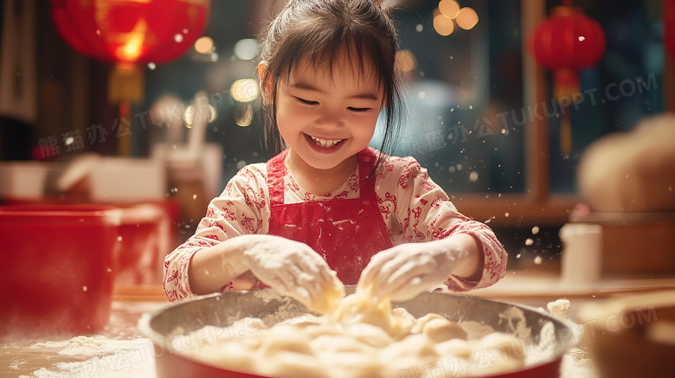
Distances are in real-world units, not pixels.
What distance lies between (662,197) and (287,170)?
274 centimetres

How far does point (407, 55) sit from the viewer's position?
157 centimetres

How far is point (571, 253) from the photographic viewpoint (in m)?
2.37

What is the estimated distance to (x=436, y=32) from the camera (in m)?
3.01

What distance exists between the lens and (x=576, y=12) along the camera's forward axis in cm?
277

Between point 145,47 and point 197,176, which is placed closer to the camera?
point 145,47

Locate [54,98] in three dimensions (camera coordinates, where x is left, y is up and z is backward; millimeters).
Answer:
(1690, 542, -3508)

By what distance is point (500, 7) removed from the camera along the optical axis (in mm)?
3340

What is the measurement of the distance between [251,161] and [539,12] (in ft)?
7.81

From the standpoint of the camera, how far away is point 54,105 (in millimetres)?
3527

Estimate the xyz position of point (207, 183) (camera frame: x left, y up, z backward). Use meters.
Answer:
(0.67, 0.03, -3.03)

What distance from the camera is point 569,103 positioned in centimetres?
333

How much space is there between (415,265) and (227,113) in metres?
1.77

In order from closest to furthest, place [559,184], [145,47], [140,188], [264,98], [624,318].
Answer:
[624,318]
[264,98]
[145,47]
[140,188]
[559,184]

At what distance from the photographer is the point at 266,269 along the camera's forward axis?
0.76 meters

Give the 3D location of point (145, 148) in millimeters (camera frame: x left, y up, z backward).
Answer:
(1095, 232, -3359)

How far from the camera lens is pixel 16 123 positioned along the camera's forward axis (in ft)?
10.6

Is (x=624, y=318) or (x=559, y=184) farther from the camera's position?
(x=559, y=184)

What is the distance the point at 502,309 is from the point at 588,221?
8.37ft

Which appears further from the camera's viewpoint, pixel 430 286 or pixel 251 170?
pixel 251 170

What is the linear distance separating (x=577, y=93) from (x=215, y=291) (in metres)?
2.82

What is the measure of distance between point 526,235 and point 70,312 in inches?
134

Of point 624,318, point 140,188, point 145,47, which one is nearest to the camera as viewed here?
point 624,318
